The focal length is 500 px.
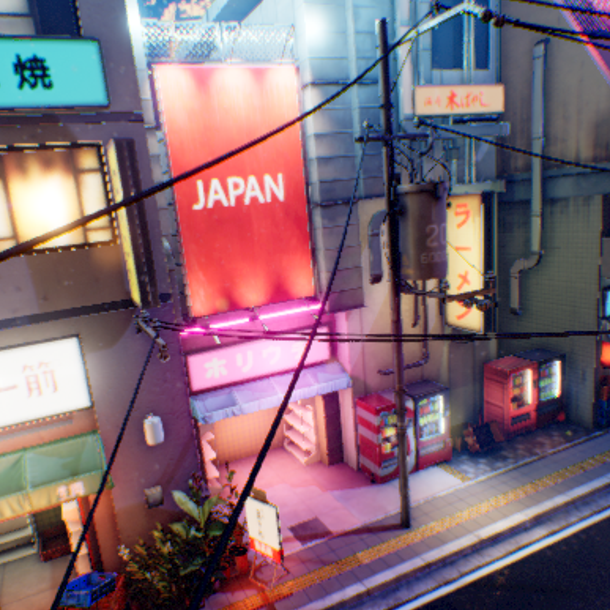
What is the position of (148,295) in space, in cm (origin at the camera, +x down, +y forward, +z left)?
(-14, 782, 248)

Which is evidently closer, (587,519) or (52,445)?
(52,445)

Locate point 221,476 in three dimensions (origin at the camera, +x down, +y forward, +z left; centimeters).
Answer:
(480, 1366, 236)

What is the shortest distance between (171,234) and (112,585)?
6.69m

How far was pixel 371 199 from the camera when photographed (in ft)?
39.4

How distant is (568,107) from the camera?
14.2 metres

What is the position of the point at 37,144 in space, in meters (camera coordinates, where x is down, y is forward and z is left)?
(-2.45, 7.57, 4.12)

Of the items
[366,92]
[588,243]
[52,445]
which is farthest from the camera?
[588,243]

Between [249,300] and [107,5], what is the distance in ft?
19.4

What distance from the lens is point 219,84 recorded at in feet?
33.9

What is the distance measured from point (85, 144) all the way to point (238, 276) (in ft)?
13.6

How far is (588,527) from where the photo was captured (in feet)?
36.0

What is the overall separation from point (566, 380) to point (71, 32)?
15115 millimetres

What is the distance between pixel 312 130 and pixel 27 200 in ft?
19.7

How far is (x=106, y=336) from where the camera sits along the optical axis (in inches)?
330

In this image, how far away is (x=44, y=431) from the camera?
8.34m

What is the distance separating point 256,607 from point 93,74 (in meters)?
9.48

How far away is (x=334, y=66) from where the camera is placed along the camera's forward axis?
36.8 feet

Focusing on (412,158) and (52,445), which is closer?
(52,445)

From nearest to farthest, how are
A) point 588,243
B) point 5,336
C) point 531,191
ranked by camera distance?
point 5,336 → point 588,243 → point 531,191

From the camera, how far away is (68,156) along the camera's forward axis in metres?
8.34

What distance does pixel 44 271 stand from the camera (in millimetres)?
7816
